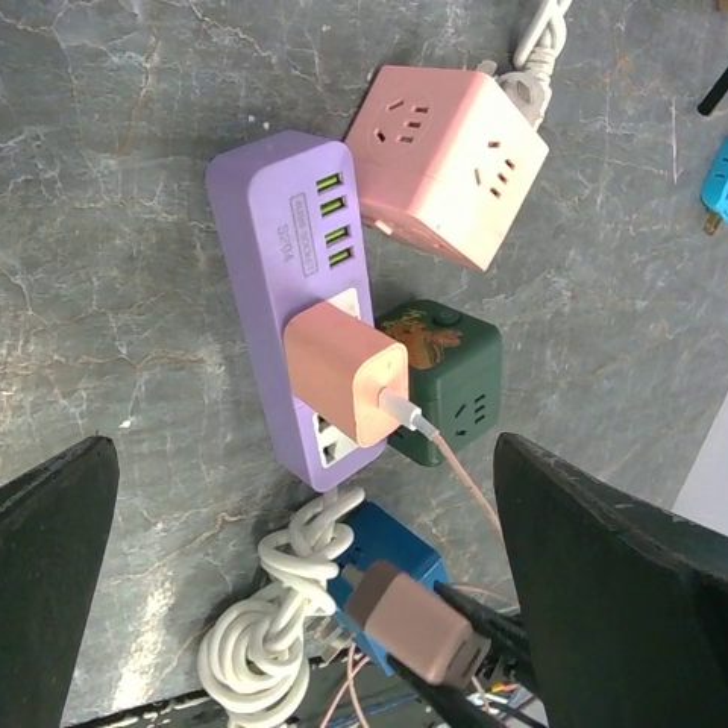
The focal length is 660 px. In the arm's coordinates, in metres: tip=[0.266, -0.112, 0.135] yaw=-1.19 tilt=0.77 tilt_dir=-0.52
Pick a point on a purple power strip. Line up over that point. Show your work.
Purple power strip: at (266, 178)
Going straight down, the gripper lands at: (95, 301)
Offset right in the picture: about 0.056 m
Offset up in the picture: about 0.042 m
Picture right, in the arm's axes = (cos(yaw), sin(yaw)) = (cos(-1.19), sin(-1.19)) = (0.372, -0.928)
Picture up, in the arm's axes = (-sin(yaw), cos(yaw)) = (0.928, 0.372)
Move = offset right * picture right + offset up * picture up = 0.056 * (0.372, -0.928) + 0.042 * (0.928, 0.372) = (0.060, -0.036) m
New position = tip + move = (0.266, -0.112) + (0.060, -0.036) = (0.326, -0.148) m
Length of the move = sqrt(0.060^2 + (-0.036)^2) = 0.070 m
Lined up to begin with (within 0.02 m)? 0.070 >= 0.02, so no
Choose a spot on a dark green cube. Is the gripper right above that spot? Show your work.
Dark green cube: at (449, 340)
Going straight down, the gripper lands at: (95, 301)
Offset right in the picture: about 0.148 m
Offset up in the picture: about -0.039 m
Picture right, in the arm's axes = (cos(yaw), sin(yaw)) = (cos(-1.19), sin(-1.19)) = (0.372, -0.928)
Picture up, in the arm's axes = (-sin(yaw), cos(yaw)) = (0.928, 0.372)
Move = offset right * picture right + offset up * picture up = 0.148 * (0.372, -0.928) + (-0.039) * (0.928, 0.372) = (0.019, -0.152) m
New position = tip + move = (0.266, -0.112) + (0.019, -0.152) = (0.285, -0.264) m
Length of the move = sqrt(0.019^2 + (-0.152)^2) = 0.153 m
Lined up (within 0.02 m)? 0.153 >= 0.02, so no
